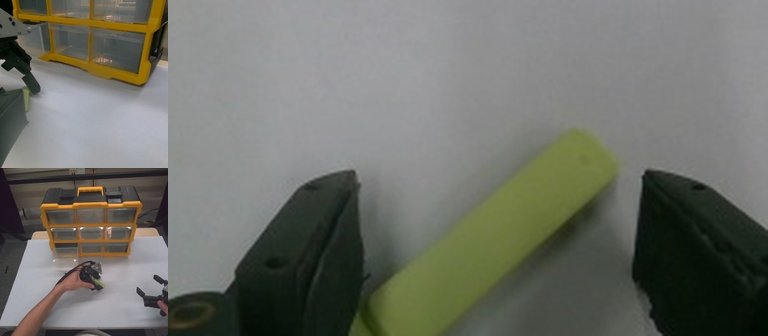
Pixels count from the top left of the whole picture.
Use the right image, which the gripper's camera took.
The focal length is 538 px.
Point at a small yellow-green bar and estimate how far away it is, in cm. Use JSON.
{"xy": [492, 245], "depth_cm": 10.1}
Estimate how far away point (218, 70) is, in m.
0.119
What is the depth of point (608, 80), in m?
0.121
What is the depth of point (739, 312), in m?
0.065
